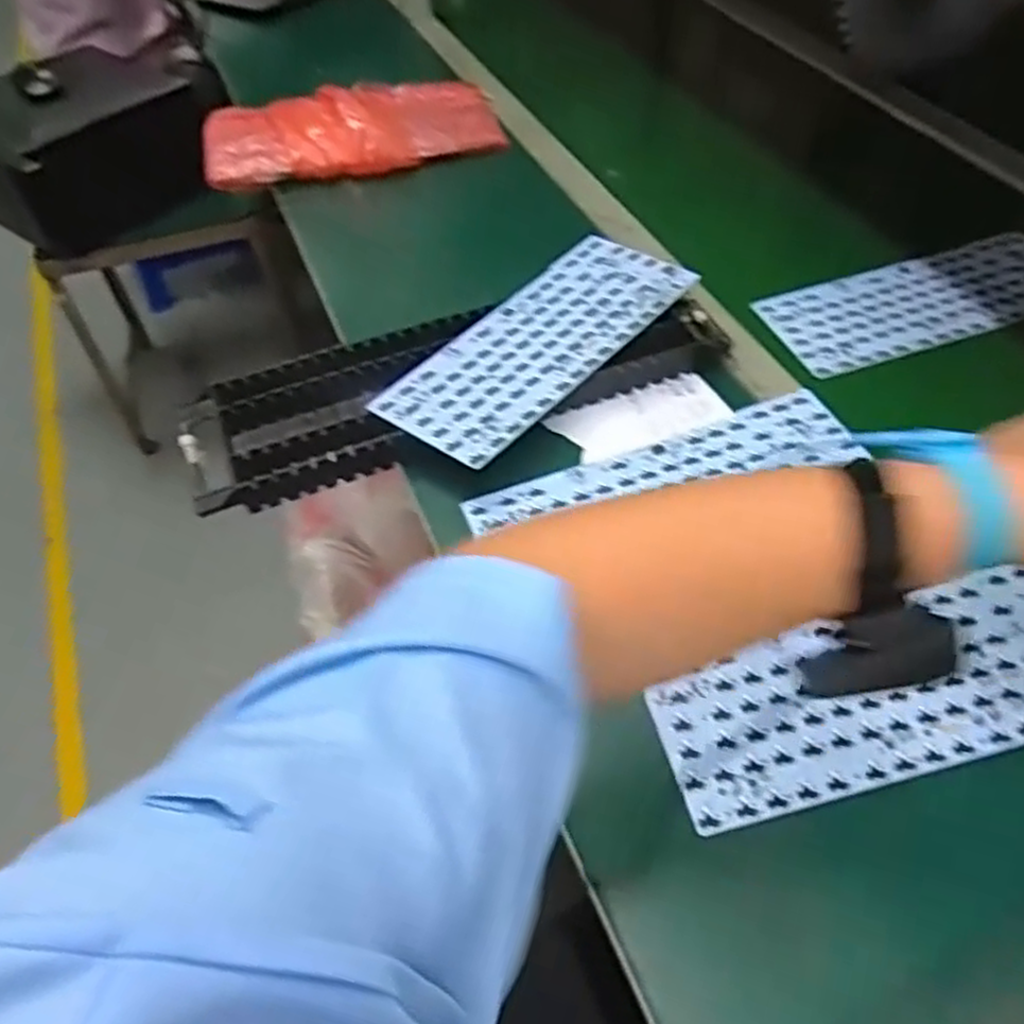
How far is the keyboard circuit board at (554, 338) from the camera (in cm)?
68.3
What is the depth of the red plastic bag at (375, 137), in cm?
94.5
